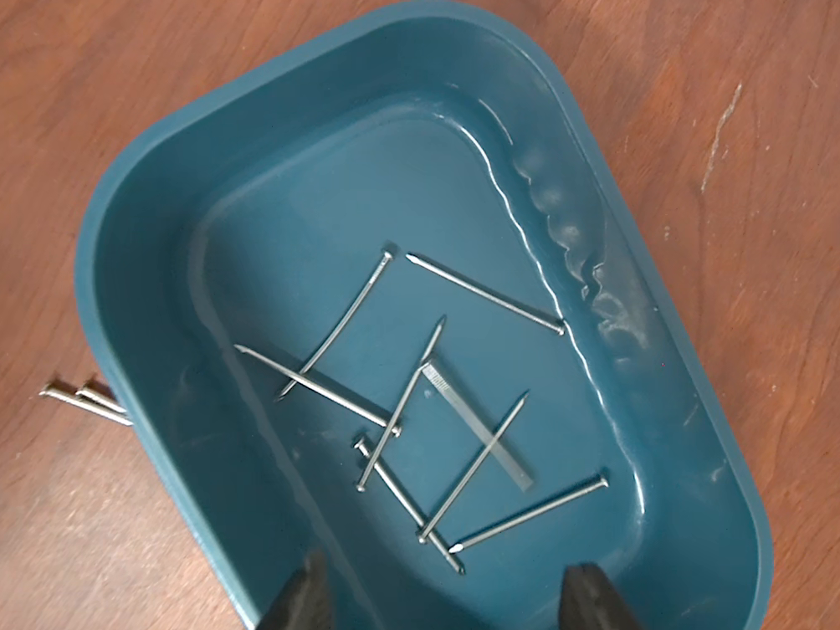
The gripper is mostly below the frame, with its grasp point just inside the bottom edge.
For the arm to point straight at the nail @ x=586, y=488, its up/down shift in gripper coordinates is 104mm down.
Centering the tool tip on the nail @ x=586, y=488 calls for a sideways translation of 59mm to the right.
